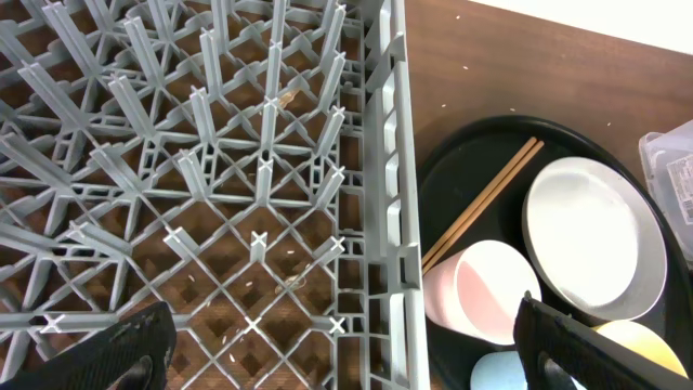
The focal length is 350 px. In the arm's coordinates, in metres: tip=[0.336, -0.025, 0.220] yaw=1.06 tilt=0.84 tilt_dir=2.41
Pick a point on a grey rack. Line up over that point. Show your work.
Grey rack: pixel (131, 112)
Spot straight below the gripper: (283, 324)
Offset right in the picture ≈ -0.134 m
Offset up in the picture ≈ 0.155 m
Picture right, in the arm's axes = (cos(yaw), sin(yaw)) = (cos(1.06), sin(1.06)) = (0.489, 0.872)
Picture up, in the arm's axes = (-sin(yaw), cos(yaw)) = (-0.872, 0.489)
Move = offset right × picture right + offset up × picture up = -0.134 × (0.489, 0.872) + 0.155 × (-0.872, 0.489) = (-0.201, -0.041) m
Goal = tip + move = (0.336, -0.025) + (-0.201, -0.041) = (0.135, -0.066) m
Length of the move = √((-0.201)² + (-0.041)²) = 0.205 m
Already lined up (within 0.02 m)? 0.205 ≥ 0.02, so no
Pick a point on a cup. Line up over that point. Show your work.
Cup: pixel (478, 285)
Spot straight below the gripper: (283, 324)
Offset right in the picture ≈ 0.153 m
Offset up in the picture ≈ 0.030 m
Picture right, in the arm's axes = (cos(yaw), sin(yaw)) = (cos(1.06), sin(1.06)) = (0.489, 0.872)
Picture up, in the arm's axes = (-sin(yaw), cos(yaw)) = (-0.872, 0.489)
Move = offset right × picture right + offset up × picture up = 0.153 × (0.489, 0.872) + 0.030 × (-0.872, 0.489) = (0.049, 0.148) m
Goal = tip + move = (0.336, -0.025) + (0.049, 0.148) = (0.385, 0.123) m
Length of the move = √(0.049² + 0.148²) = 0.156 m
Already lined up (within 0.02 m)? 0.156 ≥ 0.02, so no
